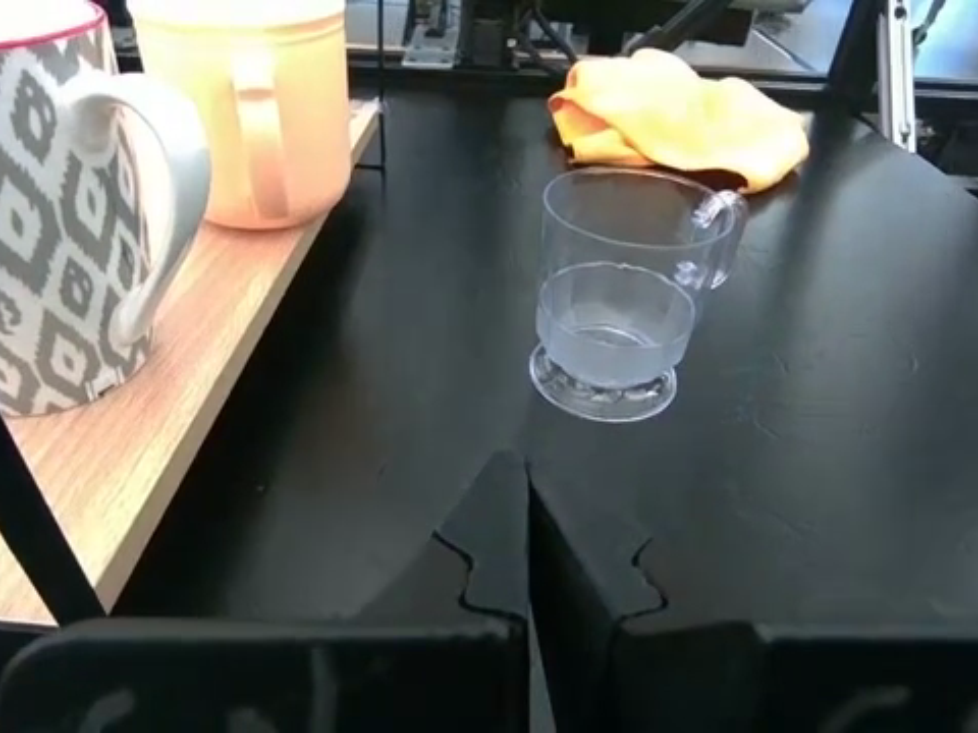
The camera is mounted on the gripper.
Operator: gripper aperture needed for the cup at pixel (628,286)?
Robot: Around 6.5 cm
Operator: How much distance separates the camera from the small handle at pixel (251,60)?
Robot: Around 25.5 cm
Operator: What would the cup at pixel (628,286) measure tip to tip?
Robot: Around 10.7 cm
